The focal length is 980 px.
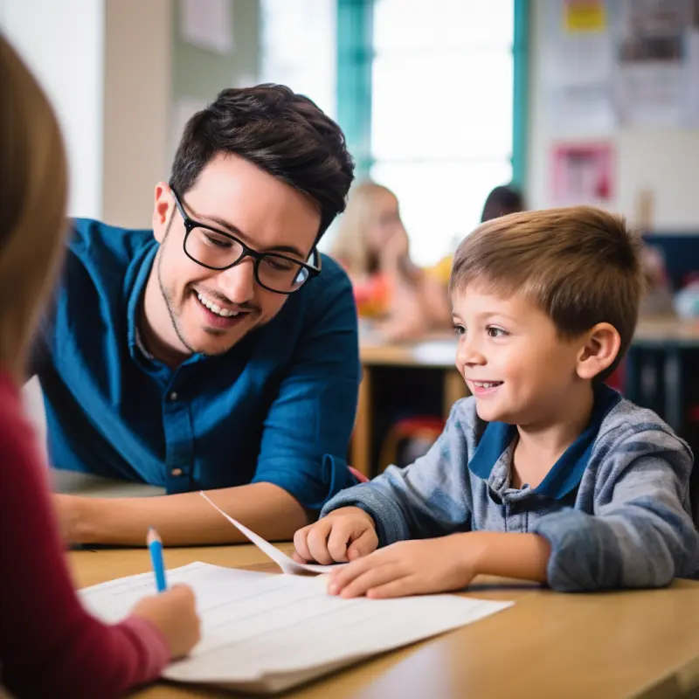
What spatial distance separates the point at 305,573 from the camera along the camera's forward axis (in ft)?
3.03

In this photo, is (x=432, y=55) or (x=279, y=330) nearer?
(x=279, y=330)

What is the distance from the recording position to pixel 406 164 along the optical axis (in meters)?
6.95

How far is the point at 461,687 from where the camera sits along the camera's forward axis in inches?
24.7

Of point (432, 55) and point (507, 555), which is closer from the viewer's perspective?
point (507, 555)

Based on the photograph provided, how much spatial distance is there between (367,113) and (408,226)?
891 millimetres

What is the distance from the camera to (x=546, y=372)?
1091 millimetres

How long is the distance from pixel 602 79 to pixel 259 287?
6049mm

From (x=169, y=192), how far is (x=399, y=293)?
305cm

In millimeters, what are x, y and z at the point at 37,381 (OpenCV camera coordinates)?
(-468, 48, 1467)

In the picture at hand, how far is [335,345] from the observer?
1.38 m

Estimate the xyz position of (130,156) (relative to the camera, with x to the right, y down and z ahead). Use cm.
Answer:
(-58, -51, 259)

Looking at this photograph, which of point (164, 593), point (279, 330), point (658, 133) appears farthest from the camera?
point (658, 133)

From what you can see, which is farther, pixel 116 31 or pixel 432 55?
pixel 432 55

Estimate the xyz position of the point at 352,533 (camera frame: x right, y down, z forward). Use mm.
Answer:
(3, 190, 1010)

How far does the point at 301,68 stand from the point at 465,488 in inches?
235

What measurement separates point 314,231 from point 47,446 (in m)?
0.55

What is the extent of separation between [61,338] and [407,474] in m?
0.54

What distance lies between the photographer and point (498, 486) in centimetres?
111

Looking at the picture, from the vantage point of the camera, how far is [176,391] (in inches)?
51.9

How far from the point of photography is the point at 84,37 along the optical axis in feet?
8.18

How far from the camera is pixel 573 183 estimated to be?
6.64 m

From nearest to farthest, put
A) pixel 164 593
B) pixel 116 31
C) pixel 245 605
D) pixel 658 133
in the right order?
pixel 164 593, pixel 245 605, pixel 116 31, pixel 658 133
